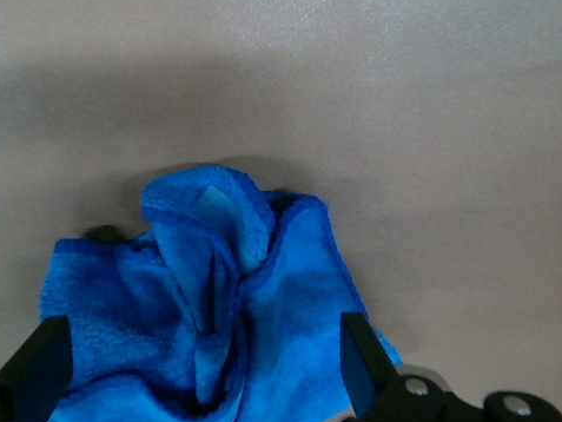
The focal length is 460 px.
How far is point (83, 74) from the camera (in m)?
0.166
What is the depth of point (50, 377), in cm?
13.2
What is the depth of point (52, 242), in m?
0.182
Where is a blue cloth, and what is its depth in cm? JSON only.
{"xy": [205, 318], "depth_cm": 15.3}
